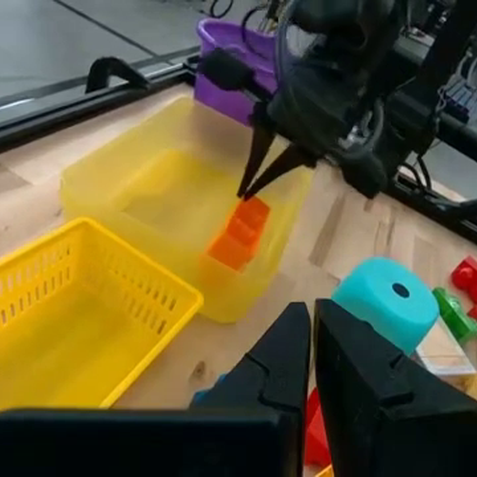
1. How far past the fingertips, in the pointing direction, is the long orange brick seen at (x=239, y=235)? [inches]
Something like 10.7 inches.
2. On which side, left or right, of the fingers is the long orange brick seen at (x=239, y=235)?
Pretty sure it's left.
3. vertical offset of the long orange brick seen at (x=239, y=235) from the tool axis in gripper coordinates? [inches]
Move 2.8 inches down.
